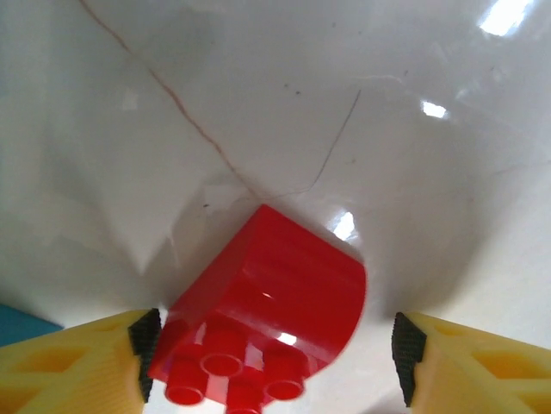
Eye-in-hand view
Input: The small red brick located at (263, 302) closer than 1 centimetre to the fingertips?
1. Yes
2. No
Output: 2.
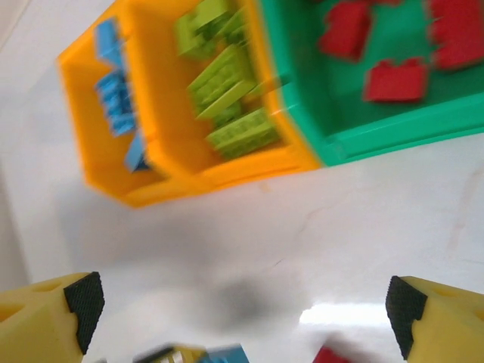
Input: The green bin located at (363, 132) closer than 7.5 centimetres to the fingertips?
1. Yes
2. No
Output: 2.
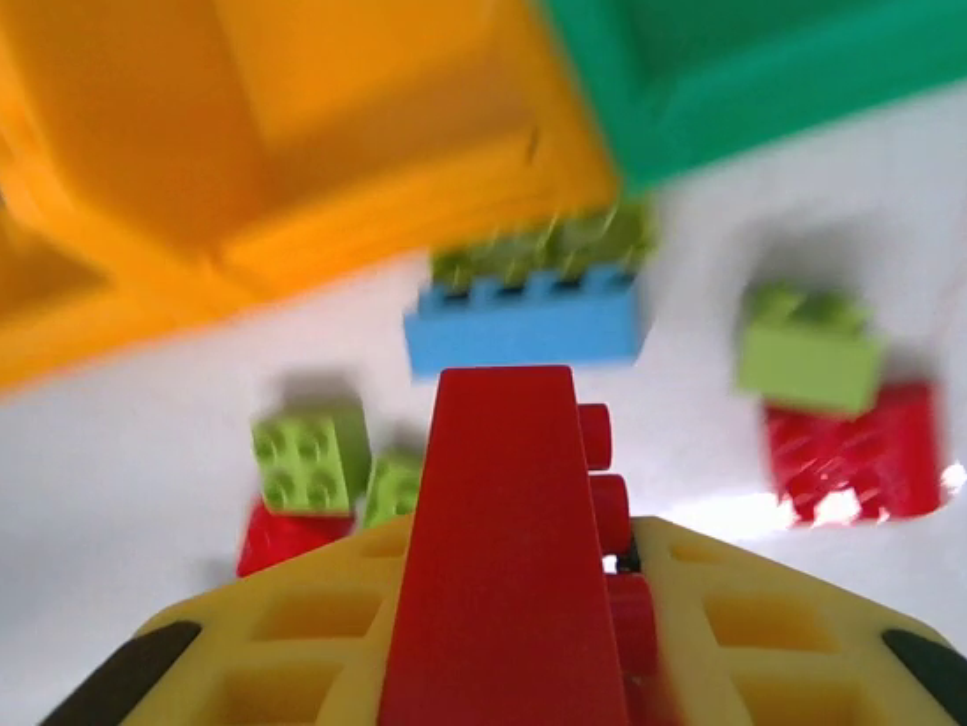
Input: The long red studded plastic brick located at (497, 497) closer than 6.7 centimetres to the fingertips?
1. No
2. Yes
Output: 2.
